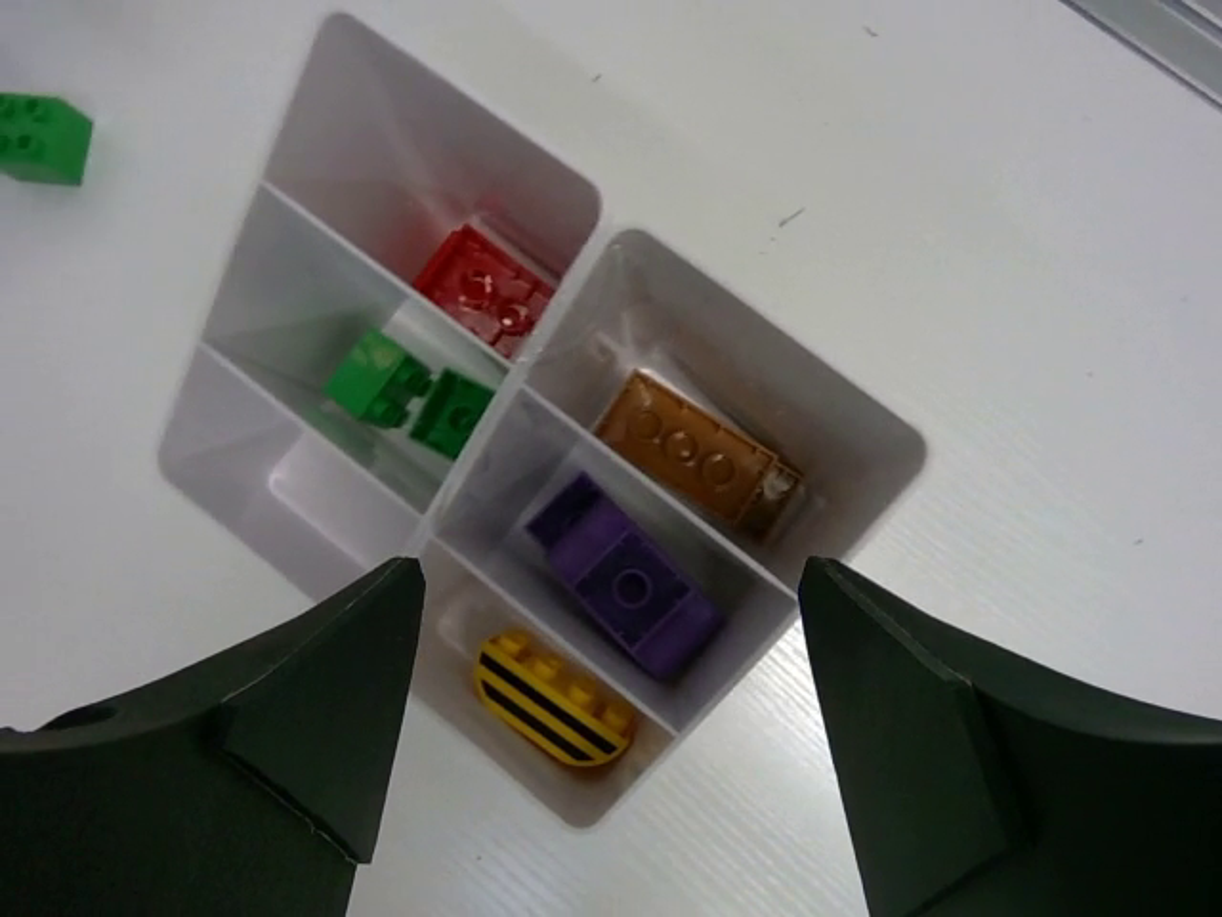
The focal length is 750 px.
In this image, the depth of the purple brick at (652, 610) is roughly 25.6 cm.
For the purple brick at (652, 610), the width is 3.3 cm.
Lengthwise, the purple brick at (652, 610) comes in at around 7.5 cm.
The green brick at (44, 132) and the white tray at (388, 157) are 18.9 cm apart.
